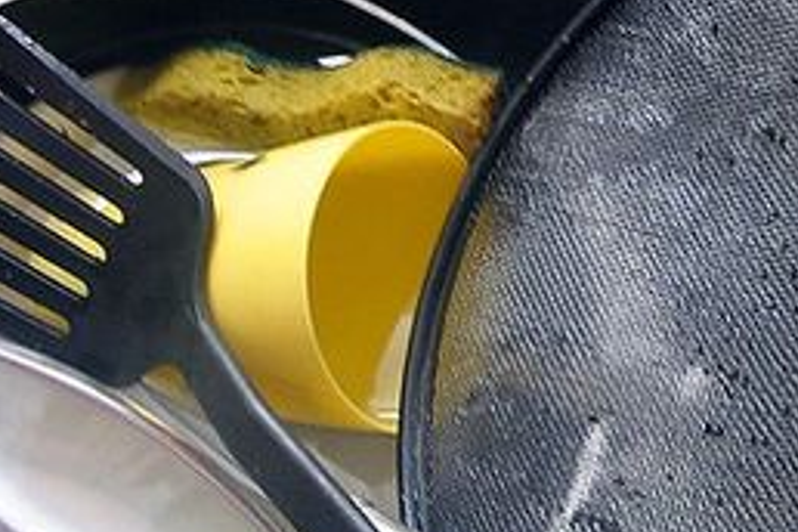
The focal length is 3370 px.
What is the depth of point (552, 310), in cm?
80.5
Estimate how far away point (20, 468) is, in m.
0.85
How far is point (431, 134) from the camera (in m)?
0.88
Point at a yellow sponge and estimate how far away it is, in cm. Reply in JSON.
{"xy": [310, 94], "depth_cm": 90.8}
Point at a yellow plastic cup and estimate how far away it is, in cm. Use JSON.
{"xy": [329, 264], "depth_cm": 87.7}
